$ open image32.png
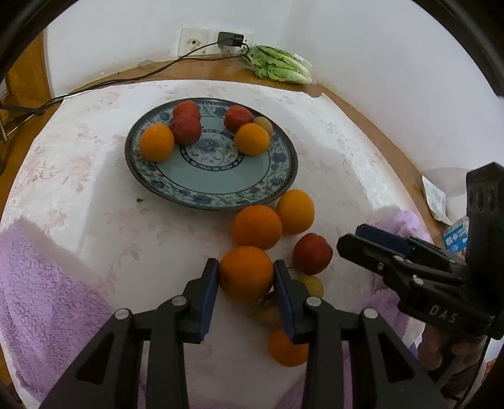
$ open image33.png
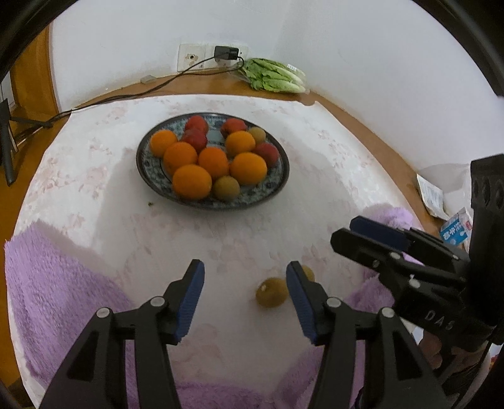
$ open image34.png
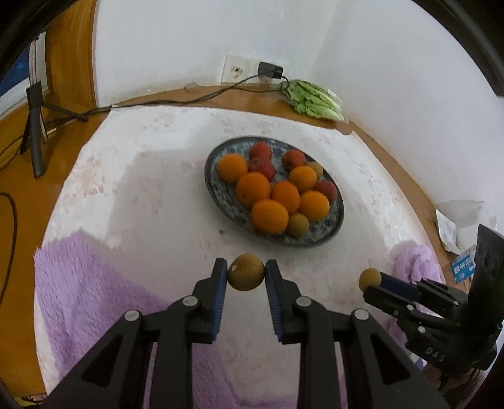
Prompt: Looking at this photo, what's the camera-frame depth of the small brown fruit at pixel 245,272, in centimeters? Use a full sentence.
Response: In this image, the depth of the small brown fruit at pixel 245,272 is roughly 11.1 centimetres.

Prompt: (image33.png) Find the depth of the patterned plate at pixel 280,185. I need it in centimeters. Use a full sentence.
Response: The patterned plate at pixel 280,185 is at a depth of 19.5 centimetres.

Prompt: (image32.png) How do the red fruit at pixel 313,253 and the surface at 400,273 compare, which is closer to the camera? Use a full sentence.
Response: Of the red fruit at pixel 313,253 and the surface at 400,273, the camera is closer to the surface at 400,273.

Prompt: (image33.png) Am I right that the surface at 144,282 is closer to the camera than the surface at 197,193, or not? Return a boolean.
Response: True

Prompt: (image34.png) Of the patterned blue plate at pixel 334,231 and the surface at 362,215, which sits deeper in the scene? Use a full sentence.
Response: From the camera's viewpoint, the farther of the patterned blue plate at pixel 334,231 and the surface at 362,215 is the surface at 362,215.

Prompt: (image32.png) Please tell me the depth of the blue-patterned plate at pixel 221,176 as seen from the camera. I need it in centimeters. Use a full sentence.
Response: The blue-patterned plate at pixel 221,176 lies at roughly 17.3 centimetres from the camera.

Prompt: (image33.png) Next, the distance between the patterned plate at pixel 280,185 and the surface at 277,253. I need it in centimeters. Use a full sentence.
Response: The actual distance between the patterned plate at pixel 280,185 and the surface at 277,253 is close to 7.0 centimetres.

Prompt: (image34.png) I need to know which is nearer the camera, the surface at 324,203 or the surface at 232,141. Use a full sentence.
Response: From the camera's viewpoint, the closer of the surface at 324,203 and the surface at 232,141 is the surface at 324,203.

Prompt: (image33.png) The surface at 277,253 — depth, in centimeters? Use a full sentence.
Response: The surface at 277,253 has a depth from the camera of 17.3 centimetres.

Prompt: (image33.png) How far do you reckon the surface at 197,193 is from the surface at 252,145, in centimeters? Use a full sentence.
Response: The distance separating the surface at 197,193 and the surface at 252,145 is roughly 9.2 centimetres.

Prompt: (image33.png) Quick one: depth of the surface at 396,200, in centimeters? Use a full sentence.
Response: Relative to the camera, the surface at 396,200 sits at a depth of 27.6 centimetres.

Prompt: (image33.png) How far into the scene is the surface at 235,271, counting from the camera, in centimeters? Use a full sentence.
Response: Along the camera's viewing axis, the surface at 235,271 is 15.4 centimetres out.

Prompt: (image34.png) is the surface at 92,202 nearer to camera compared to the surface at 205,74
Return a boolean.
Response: True

